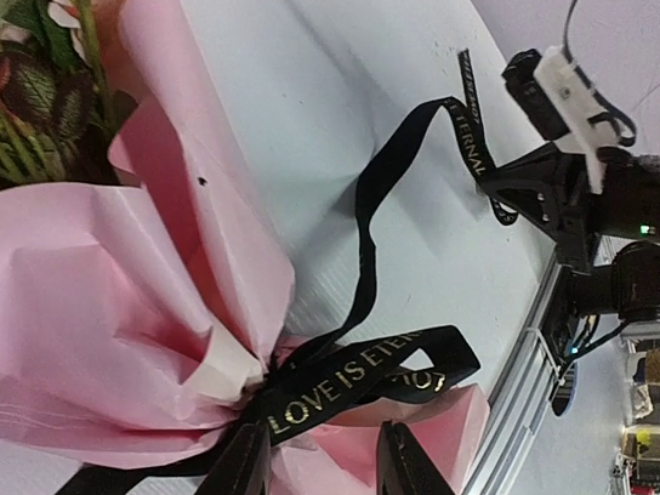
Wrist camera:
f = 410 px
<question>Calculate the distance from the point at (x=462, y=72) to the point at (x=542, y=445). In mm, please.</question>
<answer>436 millimeters.</answer>
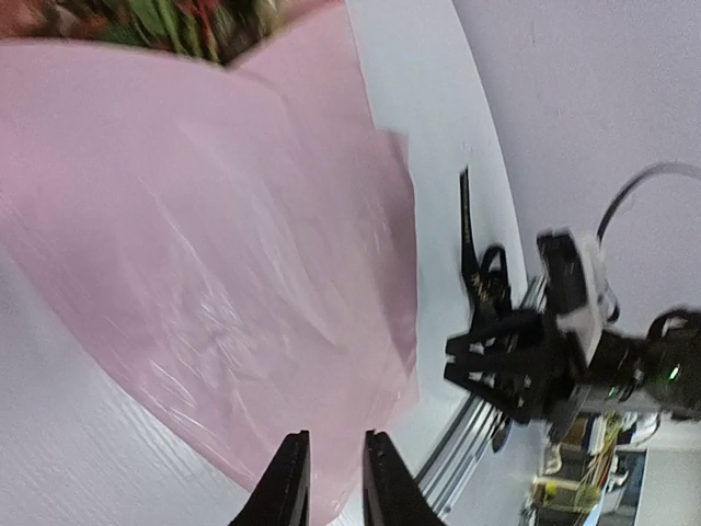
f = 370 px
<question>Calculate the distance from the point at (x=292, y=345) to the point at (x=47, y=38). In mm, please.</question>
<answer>207 millimeters.</answer>
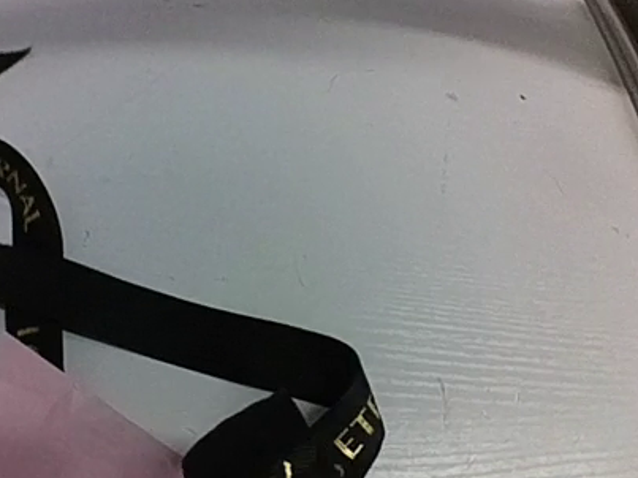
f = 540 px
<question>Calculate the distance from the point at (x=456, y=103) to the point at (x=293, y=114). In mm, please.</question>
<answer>86 millimeters.</answer>
